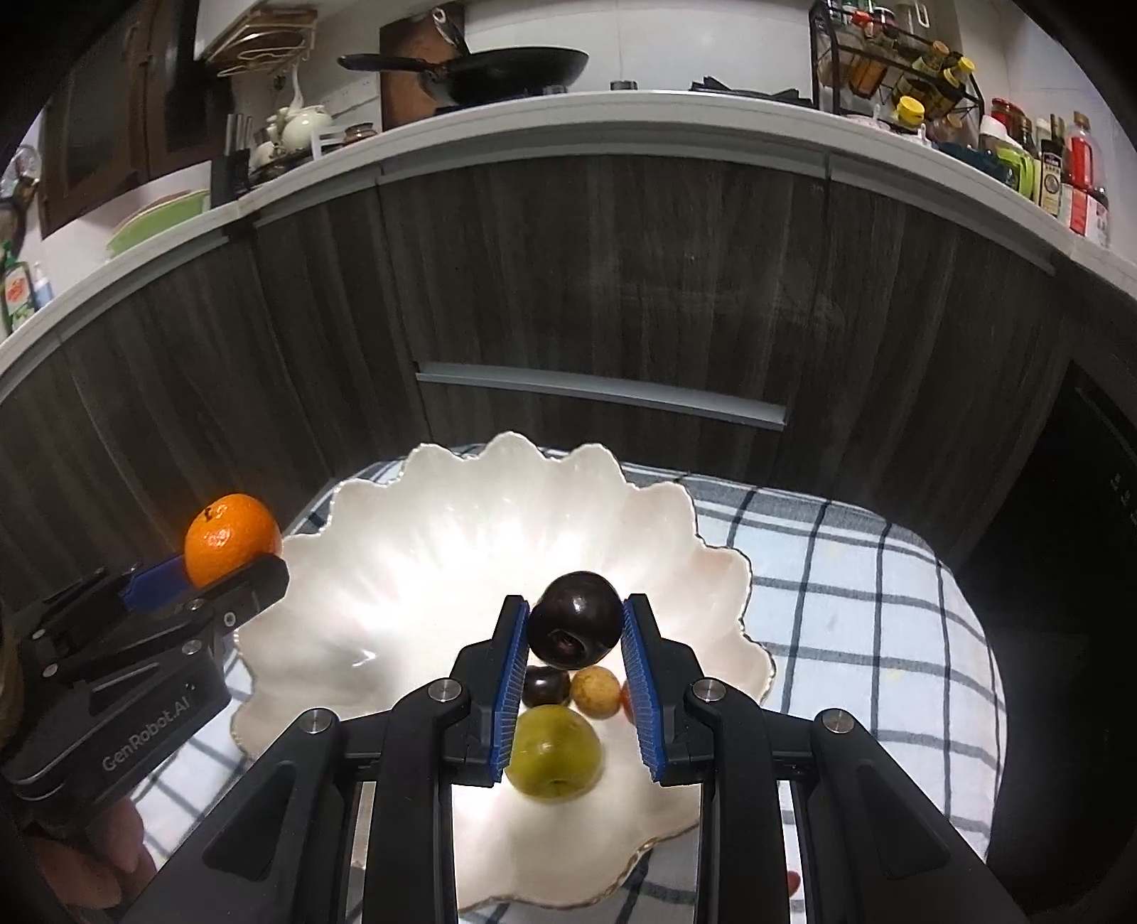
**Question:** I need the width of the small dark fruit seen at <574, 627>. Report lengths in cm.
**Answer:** About 2.3 cm.

